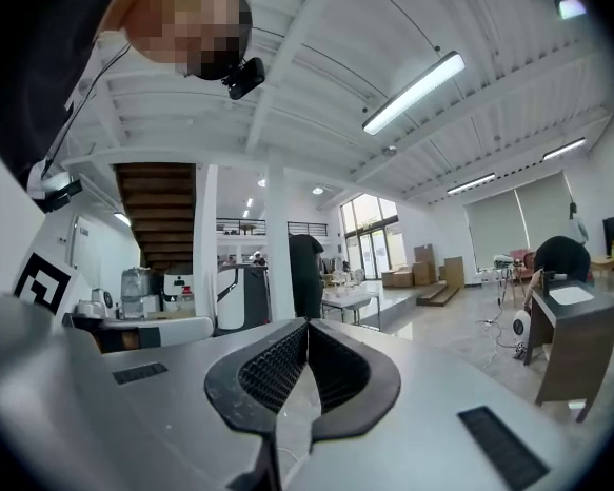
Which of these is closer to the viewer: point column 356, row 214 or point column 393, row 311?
Going with point column 393, row 311.
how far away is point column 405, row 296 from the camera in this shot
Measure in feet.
11 ft, roughly.
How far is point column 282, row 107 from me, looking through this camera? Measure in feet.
4 ft from the camera.
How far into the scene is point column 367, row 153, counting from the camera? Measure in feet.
It's about 7 ft away.
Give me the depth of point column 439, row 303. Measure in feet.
9 ft or so.
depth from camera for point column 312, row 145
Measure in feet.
I'd say 7 ft.
